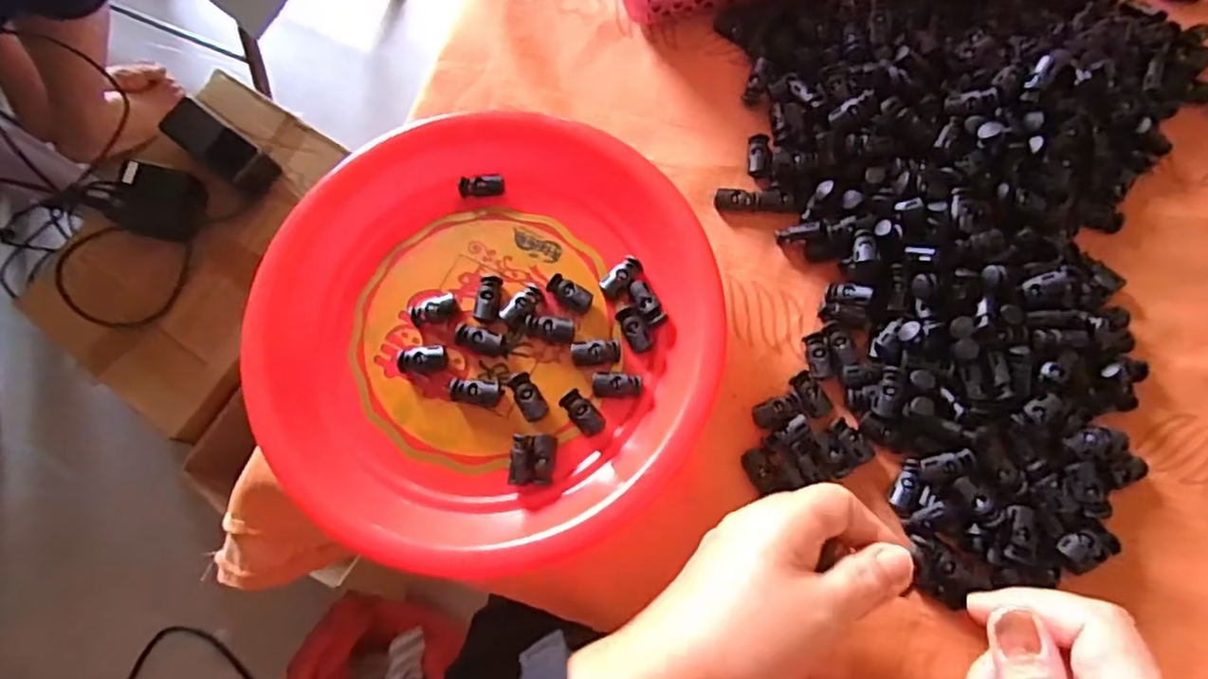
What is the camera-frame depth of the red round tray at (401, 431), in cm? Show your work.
Opposite edges: (240, 344), (725, 344)
Physical size parallel to the image plane ≈ 27.3 cm
Size in the image = 725 − 240 = 485 px
Focal length ≈ 680 px
Depth = focal length × physical size ÷ size in the image = 680 × 27.3 ÷ 485 = 38.3 cm
